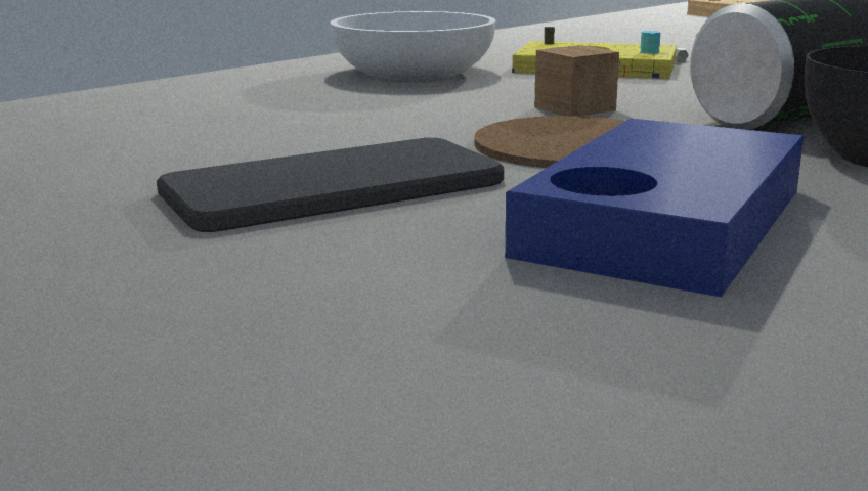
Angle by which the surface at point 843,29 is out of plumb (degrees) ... 35
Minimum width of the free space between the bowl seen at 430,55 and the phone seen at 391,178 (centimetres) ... 17
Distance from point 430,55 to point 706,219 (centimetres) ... 36
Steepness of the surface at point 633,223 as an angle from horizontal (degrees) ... 90
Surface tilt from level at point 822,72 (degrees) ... 89
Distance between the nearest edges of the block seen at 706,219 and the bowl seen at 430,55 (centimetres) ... 22
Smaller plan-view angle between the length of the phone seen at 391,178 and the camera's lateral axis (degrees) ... 28
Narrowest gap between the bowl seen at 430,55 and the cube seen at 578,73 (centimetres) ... 8
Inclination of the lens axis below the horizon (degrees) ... 20
